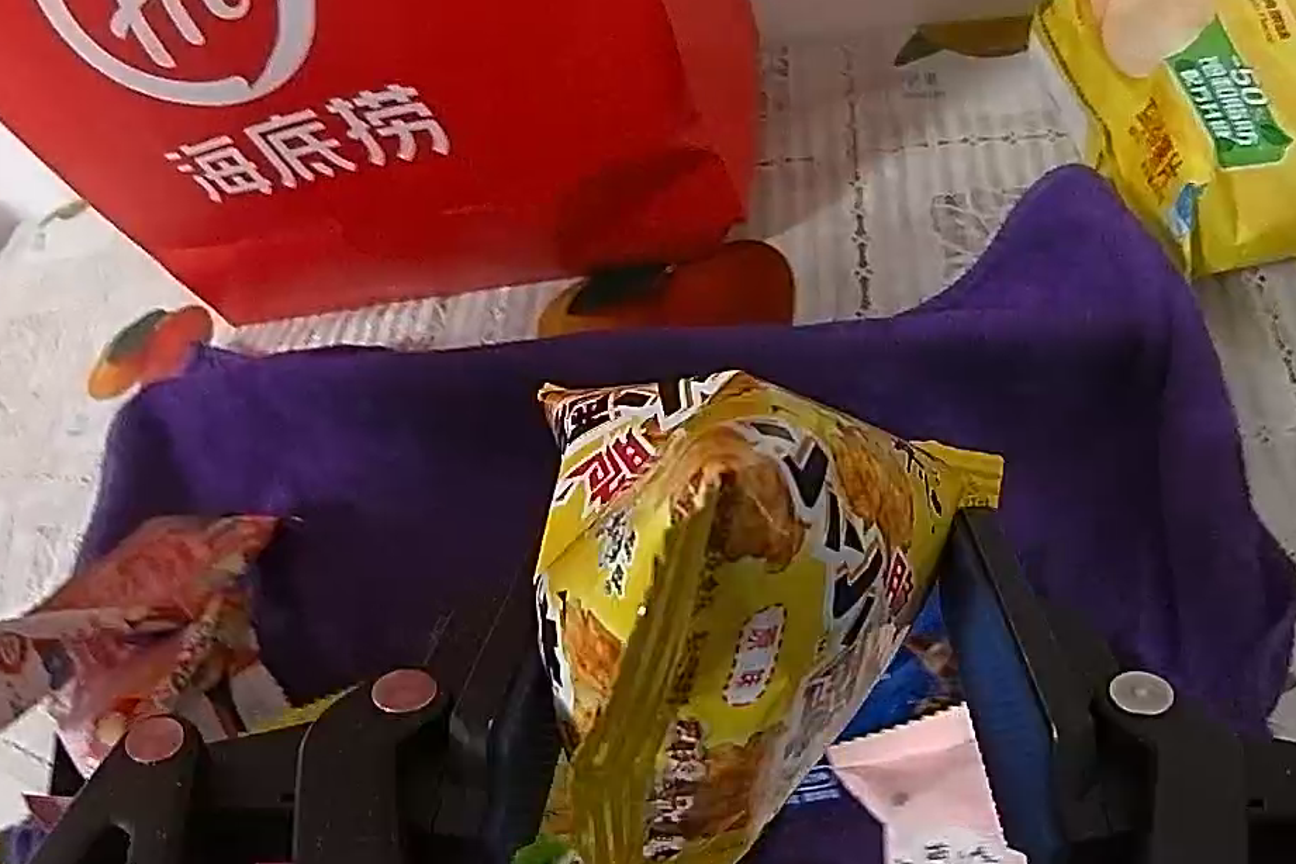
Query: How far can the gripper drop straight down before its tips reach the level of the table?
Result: The fingertips are 0.084 m off the table.
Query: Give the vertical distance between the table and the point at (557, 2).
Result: Measured up from the table, the point at (557, 2) is at 0.112 m.
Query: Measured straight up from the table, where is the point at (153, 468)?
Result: Measured up from the table, the point at (153, 468) is at 0.026 m.
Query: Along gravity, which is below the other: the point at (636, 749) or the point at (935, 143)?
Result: The one that's lower is the point at (935, 143).
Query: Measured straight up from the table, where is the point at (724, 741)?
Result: Relative to the table, the height of the point at (724, 741) is 0.120 m.
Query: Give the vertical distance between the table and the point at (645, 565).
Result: Measured up from the table, the point at (645, 565) is at 0.141 m.
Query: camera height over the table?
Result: The camera is 0.209 m above the table.
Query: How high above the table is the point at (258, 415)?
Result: The point at (258, 415) is 0.028 m above the table.
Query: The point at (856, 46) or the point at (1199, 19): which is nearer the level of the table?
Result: The one that's lower is the point at (856, 46).
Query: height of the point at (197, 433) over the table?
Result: Measured up from the table, the point at (197, 433) is at 0.025 m.
